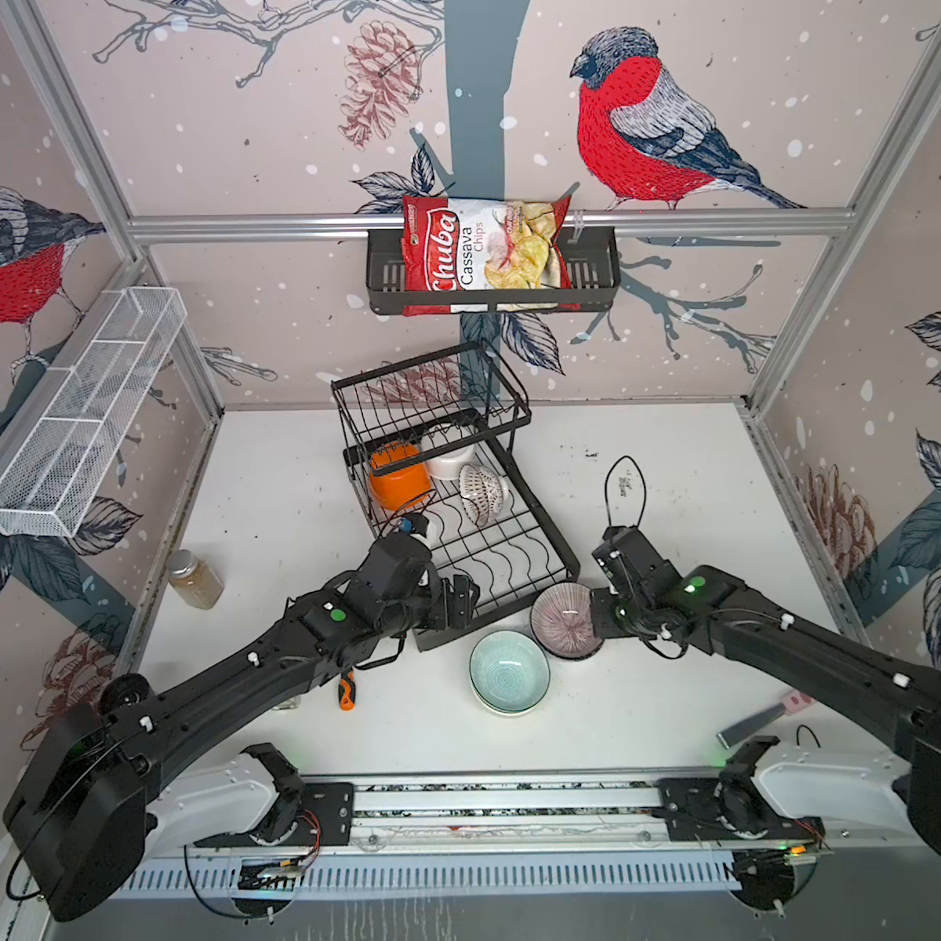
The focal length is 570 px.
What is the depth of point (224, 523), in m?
1.053
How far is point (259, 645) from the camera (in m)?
0.532
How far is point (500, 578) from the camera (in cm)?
96.2
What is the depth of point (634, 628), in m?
0.704
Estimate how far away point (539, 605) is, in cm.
88.0
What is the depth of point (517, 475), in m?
1.023
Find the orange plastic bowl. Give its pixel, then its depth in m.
(399, 477), 0.993 m
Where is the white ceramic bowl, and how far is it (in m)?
(452, 464), 1.049 m
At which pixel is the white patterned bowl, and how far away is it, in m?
(485, 492), 0.952 m
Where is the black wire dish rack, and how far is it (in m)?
(426, 452), 0.825 m
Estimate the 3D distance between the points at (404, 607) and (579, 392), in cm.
74.4
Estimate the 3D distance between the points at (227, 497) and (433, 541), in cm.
51.7
